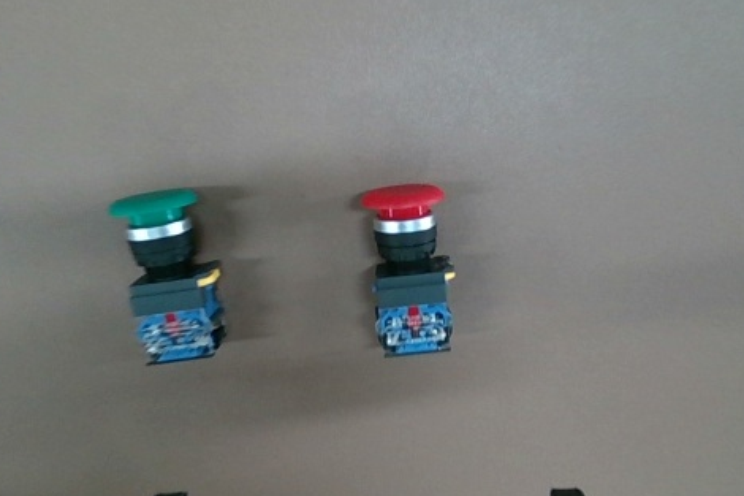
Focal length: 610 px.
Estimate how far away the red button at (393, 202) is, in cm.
28.2
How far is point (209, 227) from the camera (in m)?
0.308
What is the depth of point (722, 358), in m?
0.340
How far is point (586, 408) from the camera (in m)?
0.343
